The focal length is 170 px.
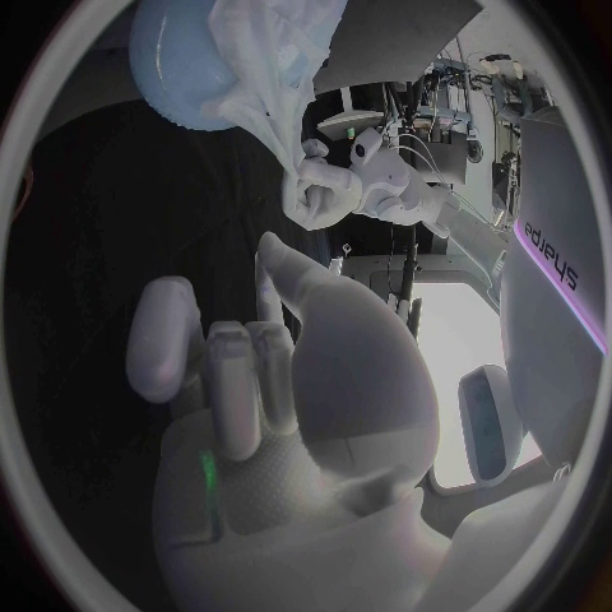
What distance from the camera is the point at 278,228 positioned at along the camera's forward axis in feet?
3.83

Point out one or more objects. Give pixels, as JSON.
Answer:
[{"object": "white casing panel", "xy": [551, 259]}]
